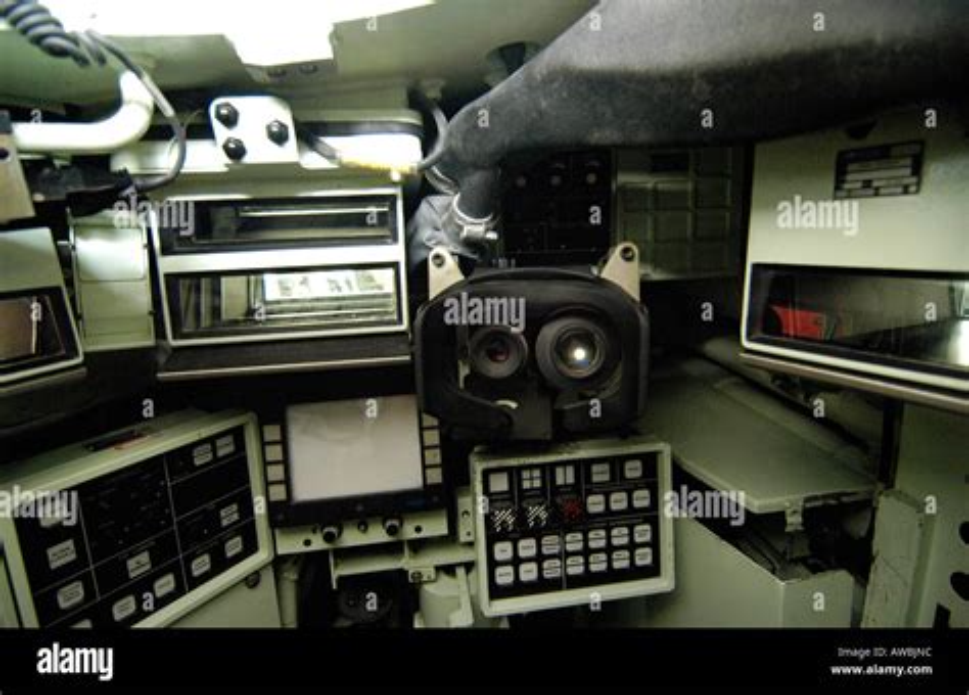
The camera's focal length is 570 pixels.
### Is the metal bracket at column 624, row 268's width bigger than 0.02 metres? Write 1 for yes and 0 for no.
1

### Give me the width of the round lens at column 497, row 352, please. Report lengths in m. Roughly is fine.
0.05

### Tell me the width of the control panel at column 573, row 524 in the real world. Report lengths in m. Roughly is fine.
0.16

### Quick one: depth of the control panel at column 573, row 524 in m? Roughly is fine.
0.58

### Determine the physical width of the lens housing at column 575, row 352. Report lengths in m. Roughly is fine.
0.07

